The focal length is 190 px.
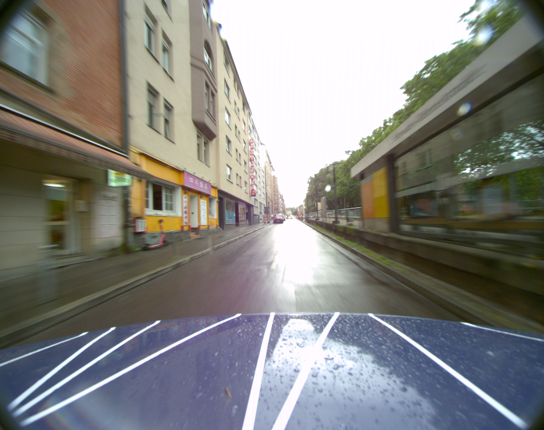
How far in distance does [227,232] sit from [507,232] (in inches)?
609

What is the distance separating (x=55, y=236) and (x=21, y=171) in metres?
2.25

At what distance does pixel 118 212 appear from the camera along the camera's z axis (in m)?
6.69

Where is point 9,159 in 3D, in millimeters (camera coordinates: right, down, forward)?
(-5682, -1251, 4119)

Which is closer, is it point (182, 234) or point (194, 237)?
point (182, 234)

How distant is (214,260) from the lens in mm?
7375

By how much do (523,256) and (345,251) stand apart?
18.3 ft

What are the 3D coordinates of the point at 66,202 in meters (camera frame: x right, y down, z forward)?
(-7.00, -0.49, 6.47)

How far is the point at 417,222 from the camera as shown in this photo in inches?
208

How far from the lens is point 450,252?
3617 mm

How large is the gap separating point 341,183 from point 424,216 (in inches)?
1902

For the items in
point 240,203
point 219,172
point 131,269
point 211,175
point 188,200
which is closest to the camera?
point 131,269

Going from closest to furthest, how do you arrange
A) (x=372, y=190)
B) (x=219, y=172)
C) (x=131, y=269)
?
(x=131, y=269), (x=372, y=190), (x=219, y=172)

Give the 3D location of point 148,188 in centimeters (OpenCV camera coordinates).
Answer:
(-563, -129, 861)

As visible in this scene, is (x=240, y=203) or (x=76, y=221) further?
(x=240, y=203)

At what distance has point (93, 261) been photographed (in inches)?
226

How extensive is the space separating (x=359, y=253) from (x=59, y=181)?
10.0 meters

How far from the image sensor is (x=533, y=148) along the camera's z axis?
568 inches

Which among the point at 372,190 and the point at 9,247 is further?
the point at 372,190

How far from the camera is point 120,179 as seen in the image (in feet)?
20.2

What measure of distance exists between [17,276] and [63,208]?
3.12 metres

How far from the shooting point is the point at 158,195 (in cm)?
1130

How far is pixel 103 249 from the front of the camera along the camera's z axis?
6.10 m
